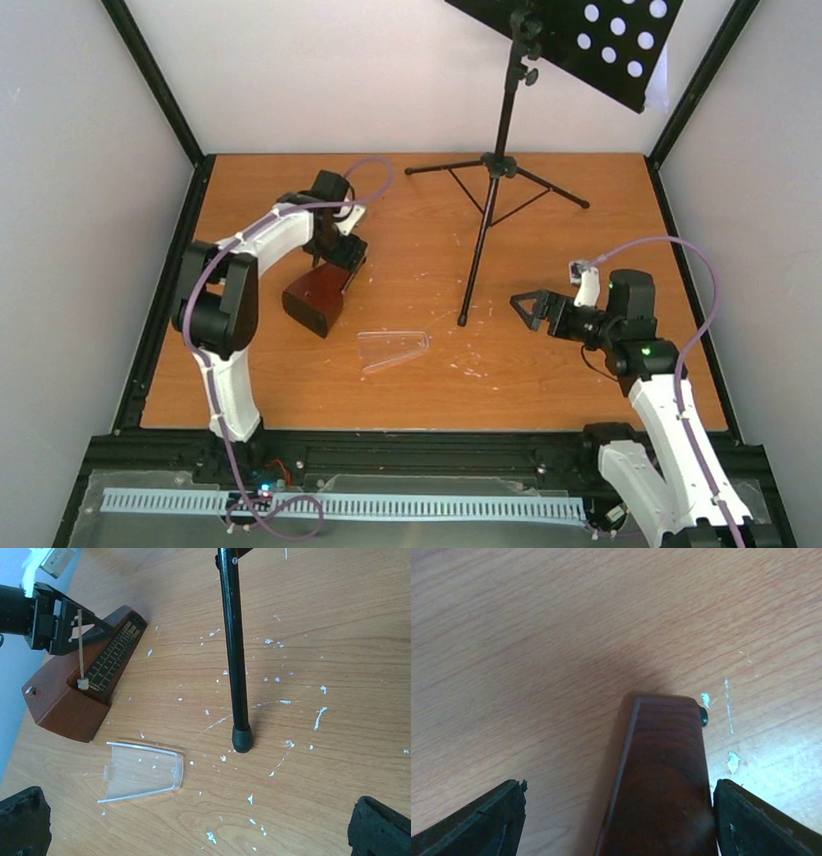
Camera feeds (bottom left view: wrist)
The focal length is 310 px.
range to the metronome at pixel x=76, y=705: 16.8 in
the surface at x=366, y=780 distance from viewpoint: 8.6 in
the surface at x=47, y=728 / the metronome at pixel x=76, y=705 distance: 1.9 in
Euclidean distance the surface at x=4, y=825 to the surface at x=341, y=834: 8.4 in
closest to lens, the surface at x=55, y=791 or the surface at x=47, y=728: The surface at x=47, y=728
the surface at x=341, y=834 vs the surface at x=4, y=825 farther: The surface at x=341, y=834
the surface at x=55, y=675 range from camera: 17.3 in
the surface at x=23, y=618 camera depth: 14.1 in
